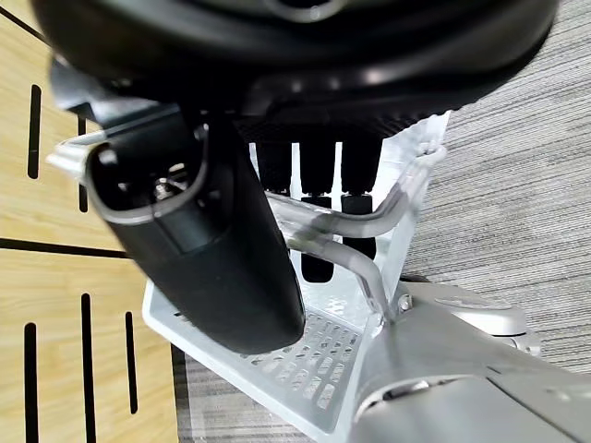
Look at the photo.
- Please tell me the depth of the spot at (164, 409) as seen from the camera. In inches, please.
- about 23.8 inches
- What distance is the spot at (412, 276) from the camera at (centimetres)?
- about 58.8 centimetres
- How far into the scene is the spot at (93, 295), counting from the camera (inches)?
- about 20.7 inches
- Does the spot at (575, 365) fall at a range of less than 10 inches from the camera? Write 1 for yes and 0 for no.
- 0
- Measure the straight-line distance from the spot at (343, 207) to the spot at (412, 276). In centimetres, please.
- about 51.5 centimetres
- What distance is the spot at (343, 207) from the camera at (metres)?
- about 0.136 metres
